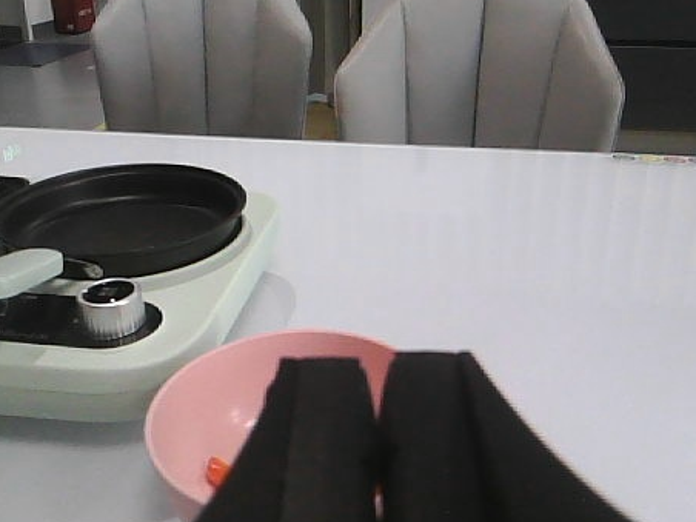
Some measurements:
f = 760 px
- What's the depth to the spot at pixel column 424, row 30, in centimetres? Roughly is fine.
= 131
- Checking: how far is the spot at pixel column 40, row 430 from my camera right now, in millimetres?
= 427
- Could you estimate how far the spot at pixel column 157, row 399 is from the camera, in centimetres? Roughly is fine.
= 35
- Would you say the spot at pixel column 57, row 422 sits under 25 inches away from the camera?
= yes
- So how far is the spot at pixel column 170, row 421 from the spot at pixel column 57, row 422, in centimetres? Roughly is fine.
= 11
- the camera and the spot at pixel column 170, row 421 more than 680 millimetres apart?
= no
